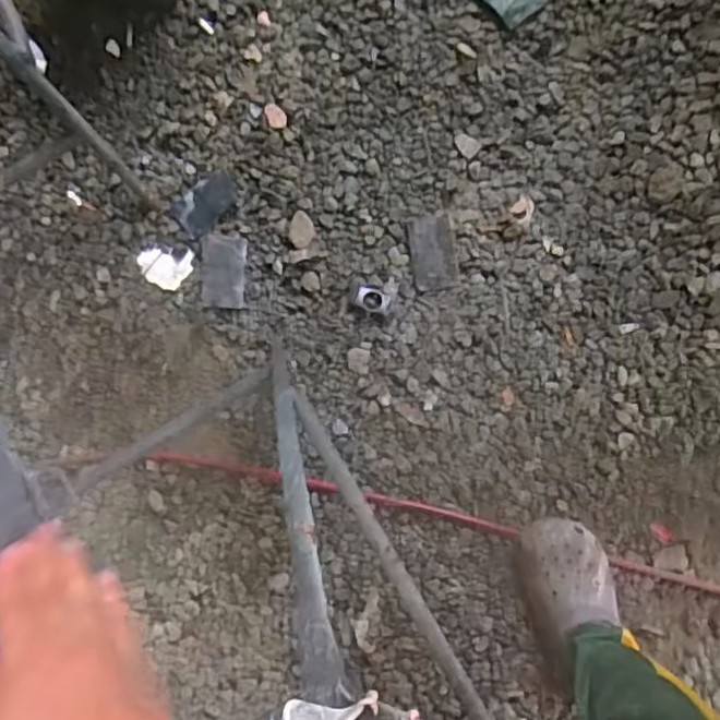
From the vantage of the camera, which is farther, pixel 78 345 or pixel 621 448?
pixel 78 345

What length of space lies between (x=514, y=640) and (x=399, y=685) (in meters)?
0.19

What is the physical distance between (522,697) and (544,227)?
0.73 m

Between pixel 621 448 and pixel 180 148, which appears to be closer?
pixel 621 448

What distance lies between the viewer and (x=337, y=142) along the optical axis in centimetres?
111.5

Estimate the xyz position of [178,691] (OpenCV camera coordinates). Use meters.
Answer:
(-0.300, 0.548, 1.146)

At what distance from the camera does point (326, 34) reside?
1124 mm

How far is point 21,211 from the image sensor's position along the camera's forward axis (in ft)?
3.88

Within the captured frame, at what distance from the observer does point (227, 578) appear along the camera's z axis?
1.14 metres

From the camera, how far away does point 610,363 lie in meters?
1.06

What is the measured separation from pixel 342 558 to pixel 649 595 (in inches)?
18.52

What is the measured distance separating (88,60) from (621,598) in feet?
4.02

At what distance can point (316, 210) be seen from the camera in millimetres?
1118

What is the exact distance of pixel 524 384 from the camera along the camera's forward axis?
3.528 feet

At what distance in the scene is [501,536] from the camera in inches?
42.41

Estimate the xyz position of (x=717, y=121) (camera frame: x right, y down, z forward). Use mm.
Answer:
(534, -356, 1035)

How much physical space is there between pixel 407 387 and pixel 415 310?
0.12m

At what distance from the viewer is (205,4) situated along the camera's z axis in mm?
1150

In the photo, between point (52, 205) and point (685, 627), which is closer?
point (685, 627)

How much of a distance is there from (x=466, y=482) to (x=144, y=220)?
0.68 m

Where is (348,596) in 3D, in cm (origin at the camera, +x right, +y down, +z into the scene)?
(-1.8, 37.6, 110.4)
